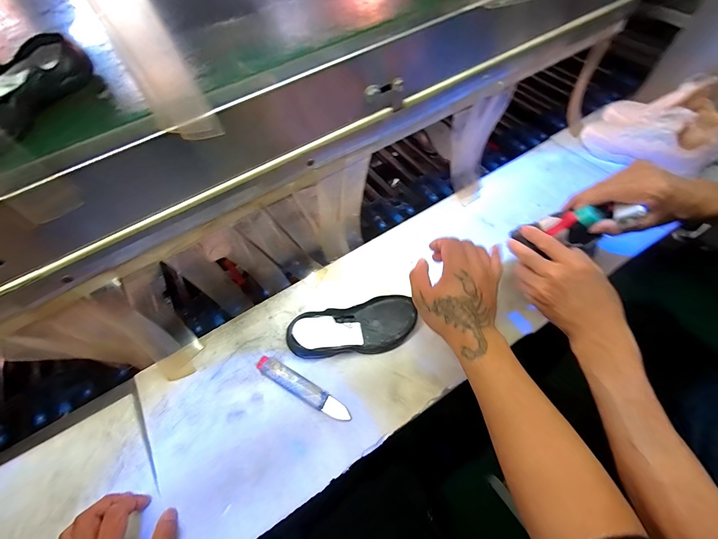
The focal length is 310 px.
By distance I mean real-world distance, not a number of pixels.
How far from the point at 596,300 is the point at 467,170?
347mm

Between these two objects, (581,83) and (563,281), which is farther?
(581,83)

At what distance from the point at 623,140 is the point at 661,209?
0.36 m

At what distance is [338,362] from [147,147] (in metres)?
0.37

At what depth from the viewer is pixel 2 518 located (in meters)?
0.42

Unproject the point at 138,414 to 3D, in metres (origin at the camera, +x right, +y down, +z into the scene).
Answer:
(-0.337, 0.221, 0.480)

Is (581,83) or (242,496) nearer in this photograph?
(242,496)

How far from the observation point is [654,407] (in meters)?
0.32

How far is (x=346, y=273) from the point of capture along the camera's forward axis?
583 millimetres

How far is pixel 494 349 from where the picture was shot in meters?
0.34

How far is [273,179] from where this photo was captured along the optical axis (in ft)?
1.34

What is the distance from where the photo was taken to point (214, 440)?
0.45 meters

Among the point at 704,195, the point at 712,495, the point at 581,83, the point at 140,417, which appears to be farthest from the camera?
the point at 581,83

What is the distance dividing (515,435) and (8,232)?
523mm

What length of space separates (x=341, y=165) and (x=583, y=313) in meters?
0.36

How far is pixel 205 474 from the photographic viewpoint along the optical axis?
431mm

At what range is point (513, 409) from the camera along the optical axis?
1.057ft

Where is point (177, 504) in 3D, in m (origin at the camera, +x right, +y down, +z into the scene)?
(-0.240, 0.310, 0.413)

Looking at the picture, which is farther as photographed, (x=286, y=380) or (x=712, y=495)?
(x=286, y=380)

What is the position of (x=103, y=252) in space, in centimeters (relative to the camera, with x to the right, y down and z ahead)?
(-28.6, -1.9, 35.2)

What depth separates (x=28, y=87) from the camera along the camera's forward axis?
1.072ft

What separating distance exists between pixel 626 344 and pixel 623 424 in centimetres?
8.5

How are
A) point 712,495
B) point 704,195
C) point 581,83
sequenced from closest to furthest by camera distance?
point 712,495 < point 704,195 < point 581,83
